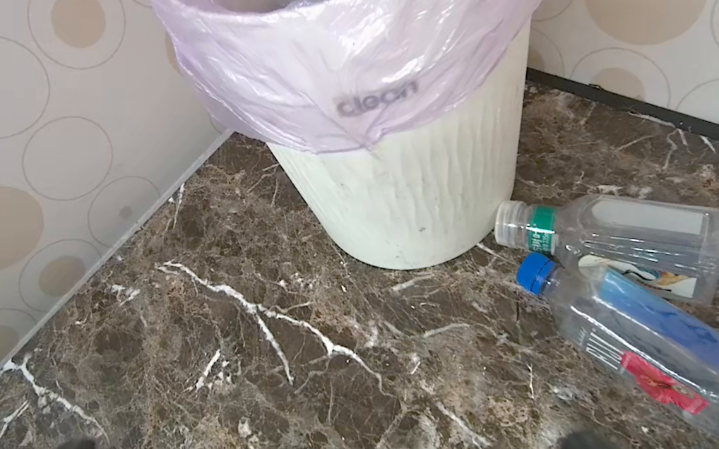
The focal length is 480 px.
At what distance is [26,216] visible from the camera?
553 millimetres

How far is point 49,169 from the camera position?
1.799 ft

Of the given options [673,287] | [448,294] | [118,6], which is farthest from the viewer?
[118,6]

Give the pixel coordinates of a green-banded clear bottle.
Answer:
(620, 241)

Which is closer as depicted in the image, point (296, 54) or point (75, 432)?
point (296, 54)

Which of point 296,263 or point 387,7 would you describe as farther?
point 296,263

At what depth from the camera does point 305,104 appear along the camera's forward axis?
0.278 meters

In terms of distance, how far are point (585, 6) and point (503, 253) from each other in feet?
0.864

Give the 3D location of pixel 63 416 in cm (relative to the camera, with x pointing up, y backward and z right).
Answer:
(-18.7, -49.1, -31.1)

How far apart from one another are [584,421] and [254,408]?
27.5cm

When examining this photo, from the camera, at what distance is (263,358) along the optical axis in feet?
1.538

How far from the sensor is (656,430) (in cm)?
36.8

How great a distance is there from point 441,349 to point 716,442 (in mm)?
195

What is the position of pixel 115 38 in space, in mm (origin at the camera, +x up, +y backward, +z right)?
(211, -540, -296)

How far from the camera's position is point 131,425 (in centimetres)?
46.8

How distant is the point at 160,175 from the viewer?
0.668 m

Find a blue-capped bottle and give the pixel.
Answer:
[657,350]

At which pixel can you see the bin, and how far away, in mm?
[415, 189], 362 mm

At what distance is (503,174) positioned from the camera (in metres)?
0.424

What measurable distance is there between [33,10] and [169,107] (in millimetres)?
194
